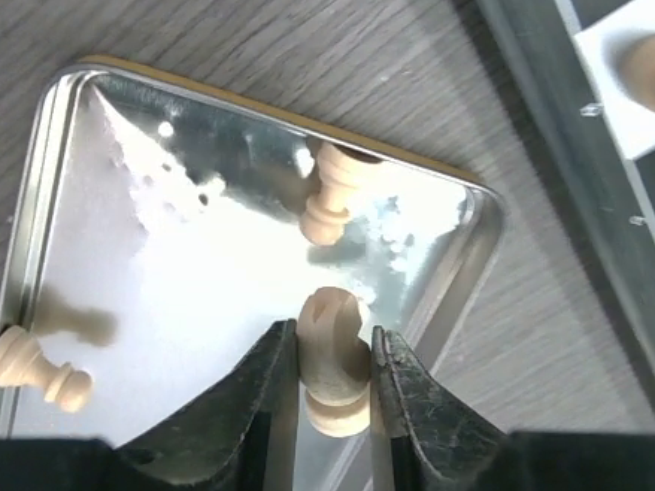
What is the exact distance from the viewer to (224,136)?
0.16 meters

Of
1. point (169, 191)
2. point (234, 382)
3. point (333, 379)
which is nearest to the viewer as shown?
point (234, 382)

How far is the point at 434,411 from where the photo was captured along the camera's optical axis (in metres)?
0.09

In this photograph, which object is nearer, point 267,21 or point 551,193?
point 267,21

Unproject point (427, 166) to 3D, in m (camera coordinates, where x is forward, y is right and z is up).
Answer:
(0.164, 0.025, 0.020)

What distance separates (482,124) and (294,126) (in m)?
0.05

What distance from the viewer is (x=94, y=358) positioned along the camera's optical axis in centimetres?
19.4

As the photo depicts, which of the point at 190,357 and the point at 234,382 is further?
the point at 190,357

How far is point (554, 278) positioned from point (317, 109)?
0.09 metres

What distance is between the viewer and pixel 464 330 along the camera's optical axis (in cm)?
20.4

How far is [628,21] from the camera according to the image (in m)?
0.14

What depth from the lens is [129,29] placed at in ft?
0.49

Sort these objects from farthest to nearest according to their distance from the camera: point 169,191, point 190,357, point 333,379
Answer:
point 190,357 → point 169,191 → point 333,379

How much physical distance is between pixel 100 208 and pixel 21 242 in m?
0.02

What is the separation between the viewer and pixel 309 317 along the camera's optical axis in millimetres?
146

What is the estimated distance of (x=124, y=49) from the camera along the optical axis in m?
0.15

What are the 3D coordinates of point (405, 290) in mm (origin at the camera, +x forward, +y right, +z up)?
(191, 23, -13)

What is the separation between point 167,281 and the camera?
0.599ft

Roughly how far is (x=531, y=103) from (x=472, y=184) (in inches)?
1.04

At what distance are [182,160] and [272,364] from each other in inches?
2.86

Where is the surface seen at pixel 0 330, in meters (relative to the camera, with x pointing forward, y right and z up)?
(0.175, -0.088, -0.023)

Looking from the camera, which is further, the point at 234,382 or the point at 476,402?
the point at 476,402

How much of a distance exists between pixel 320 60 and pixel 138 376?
111 millimetres
